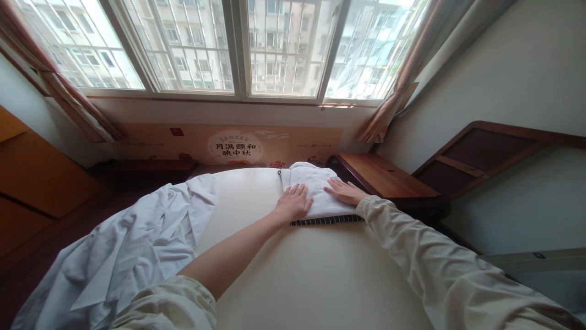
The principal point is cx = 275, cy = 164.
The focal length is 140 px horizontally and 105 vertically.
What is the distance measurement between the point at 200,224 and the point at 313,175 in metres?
0.456

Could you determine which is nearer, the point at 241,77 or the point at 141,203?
the point at 141,203

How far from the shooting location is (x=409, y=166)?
1.216m

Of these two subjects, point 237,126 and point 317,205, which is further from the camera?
point 237,126

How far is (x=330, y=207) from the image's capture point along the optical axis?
45.4 centimetres

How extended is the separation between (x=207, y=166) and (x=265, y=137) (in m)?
0.782

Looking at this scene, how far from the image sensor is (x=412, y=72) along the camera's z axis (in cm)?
102.5

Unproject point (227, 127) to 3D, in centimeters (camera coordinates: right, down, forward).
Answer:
(-45.0, -46.1, 135.0)

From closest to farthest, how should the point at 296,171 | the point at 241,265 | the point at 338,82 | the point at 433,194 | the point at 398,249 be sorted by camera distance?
1. the point at 241,265
2. the point at 398,249
3. the point at 296,171
4. the point at 433,194
5. the point at 338,82

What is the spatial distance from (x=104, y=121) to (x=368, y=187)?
2101mm

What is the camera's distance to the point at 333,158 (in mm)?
1433

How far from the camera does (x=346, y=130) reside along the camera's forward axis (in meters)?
1.446

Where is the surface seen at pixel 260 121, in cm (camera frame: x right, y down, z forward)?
(-14.2, -52.9, 132.0)

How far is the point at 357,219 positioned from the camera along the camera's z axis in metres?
0.450

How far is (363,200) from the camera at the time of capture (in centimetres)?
41.2

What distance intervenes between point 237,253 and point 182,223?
0.859 ft

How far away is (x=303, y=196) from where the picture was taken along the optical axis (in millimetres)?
498

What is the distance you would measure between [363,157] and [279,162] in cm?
82.9

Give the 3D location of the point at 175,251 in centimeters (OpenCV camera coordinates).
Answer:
(-24.1, 27.5, 34.9)

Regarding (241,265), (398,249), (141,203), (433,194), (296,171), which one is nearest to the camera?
(241,265)

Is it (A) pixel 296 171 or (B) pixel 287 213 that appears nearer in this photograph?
(B) pixel 287 213

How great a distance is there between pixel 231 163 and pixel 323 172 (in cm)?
122.2

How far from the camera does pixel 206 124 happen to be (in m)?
1.303
